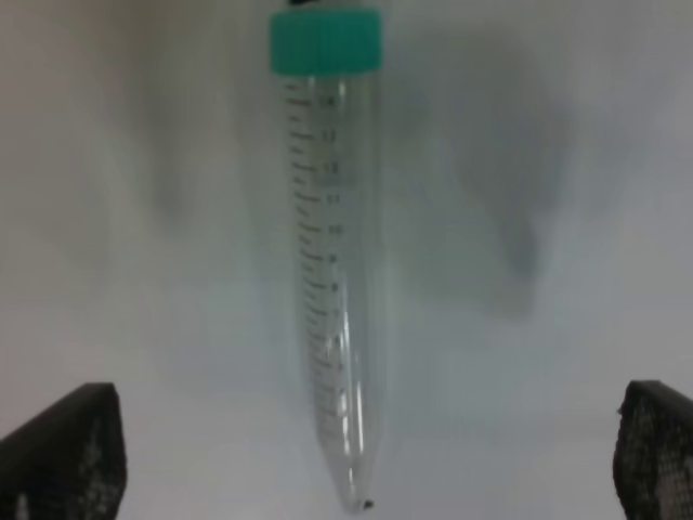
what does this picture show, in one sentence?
it shows a capped, see-through conical tube with measurement marks on a pale surface, with dark gripper tips at the lower corners.

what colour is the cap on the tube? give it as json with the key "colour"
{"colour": "teal green"}

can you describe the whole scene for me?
a clear plastic tube with a pointed bottom, a screw cap and printed volume markings lies on a plain pale surface. dark gripper fingers poke in at the lower left and lower right corners, and there are soft shadows on the surface. the picture is a bit blurry.

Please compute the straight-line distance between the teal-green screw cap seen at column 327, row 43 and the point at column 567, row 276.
The estimated distance from the point at column 567, row 276 to the teal-green screw cap seen at column 327, row 43 is 8.0 centimetres.

